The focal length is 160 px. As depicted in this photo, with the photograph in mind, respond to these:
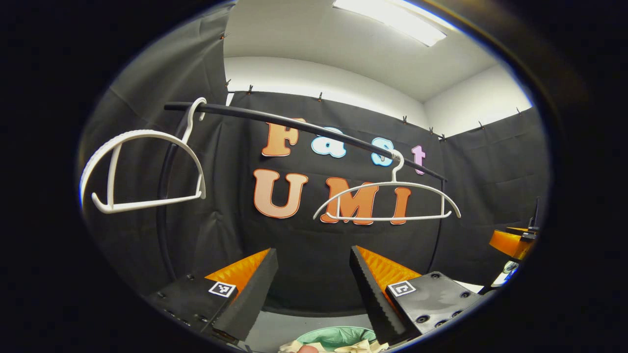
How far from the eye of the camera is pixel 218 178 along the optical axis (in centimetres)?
82.0

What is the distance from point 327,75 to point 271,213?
6.376 ft

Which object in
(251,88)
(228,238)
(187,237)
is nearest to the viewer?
(187,237)

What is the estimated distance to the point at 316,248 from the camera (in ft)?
2.773

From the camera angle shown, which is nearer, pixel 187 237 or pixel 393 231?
pixel 187 237

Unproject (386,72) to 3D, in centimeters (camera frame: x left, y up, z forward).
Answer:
(-111.4, 185.4, 168.6)

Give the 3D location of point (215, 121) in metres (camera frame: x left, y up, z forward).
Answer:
(0.655, 0.429, 0.826)

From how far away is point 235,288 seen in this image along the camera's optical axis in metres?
0.068

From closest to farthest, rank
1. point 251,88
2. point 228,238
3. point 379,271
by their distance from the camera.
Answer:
point 379,271 < point 228,238 < point 251,88

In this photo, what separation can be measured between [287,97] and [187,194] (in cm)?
102.6

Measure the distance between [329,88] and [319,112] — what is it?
2.851 feet

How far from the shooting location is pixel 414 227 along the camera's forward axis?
0.886 meters

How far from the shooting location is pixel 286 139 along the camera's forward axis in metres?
0.950

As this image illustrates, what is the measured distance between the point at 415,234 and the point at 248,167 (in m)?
1.227

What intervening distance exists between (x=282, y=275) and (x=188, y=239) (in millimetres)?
626

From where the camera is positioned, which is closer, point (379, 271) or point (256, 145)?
point (379, 271)

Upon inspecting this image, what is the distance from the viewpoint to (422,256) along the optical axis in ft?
2.734

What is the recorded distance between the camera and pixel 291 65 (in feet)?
4.833

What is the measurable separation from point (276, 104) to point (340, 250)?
4.018 ft

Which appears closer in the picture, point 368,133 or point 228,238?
point 228,238

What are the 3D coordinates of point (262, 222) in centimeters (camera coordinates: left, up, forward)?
(29.7, -29.0, 84.2)

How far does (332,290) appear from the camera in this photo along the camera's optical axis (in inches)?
32.50

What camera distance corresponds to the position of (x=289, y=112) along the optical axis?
1.039 metres
